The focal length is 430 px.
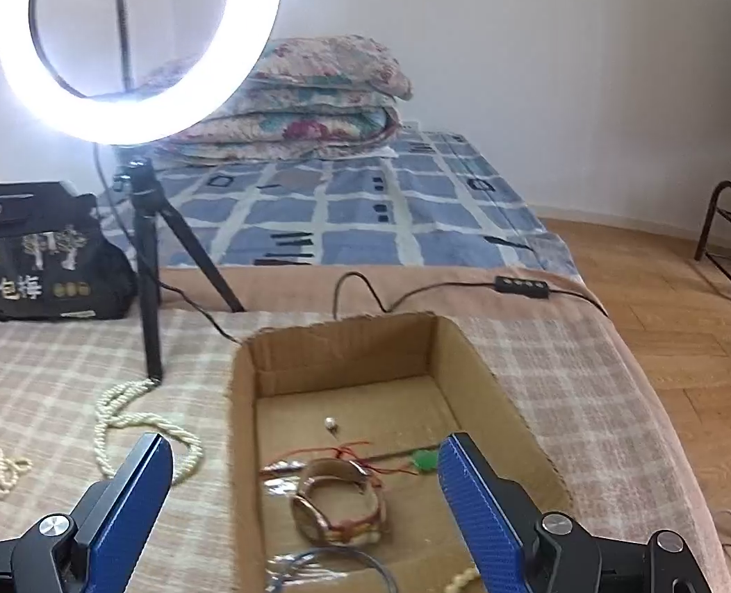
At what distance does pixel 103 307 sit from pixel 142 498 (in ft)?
1.374

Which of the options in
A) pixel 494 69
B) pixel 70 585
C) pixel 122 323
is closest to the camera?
pixel 70 585

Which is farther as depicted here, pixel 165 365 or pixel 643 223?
pixel 643 223

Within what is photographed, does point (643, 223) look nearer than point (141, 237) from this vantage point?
No

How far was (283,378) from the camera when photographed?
0.336m

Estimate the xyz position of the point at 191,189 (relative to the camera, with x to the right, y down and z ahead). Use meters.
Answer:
(-0.371, -0.238, 0.857)

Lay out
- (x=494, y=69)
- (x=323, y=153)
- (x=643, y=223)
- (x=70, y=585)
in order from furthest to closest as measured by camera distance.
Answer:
(x=643, y=223), (x=494, y=69), (x=323, y=153), (x=70, y=585)

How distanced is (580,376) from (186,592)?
368 millimetres

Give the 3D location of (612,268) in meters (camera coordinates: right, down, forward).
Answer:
(0.854, -0.108, 1.296)

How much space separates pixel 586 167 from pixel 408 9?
0.893 m

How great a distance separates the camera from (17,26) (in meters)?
0.216

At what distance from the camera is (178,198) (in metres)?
0.810

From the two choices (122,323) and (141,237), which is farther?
(122,323)

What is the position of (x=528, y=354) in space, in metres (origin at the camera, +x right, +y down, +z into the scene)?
(0.160, 0.054, 0.395)

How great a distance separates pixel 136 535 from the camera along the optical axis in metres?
0.075

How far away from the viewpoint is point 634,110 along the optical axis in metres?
1.341

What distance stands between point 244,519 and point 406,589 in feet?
0.336

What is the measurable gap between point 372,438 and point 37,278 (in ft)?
1.386

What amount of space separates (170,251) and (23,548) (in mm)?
600

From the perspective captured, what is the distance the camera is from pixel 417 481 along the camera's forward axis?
0.898ft

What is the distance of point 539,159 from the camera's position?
149.7 centimetres

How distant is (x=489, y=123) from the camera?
1.441 m

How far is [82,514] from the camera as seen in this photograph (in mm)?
65
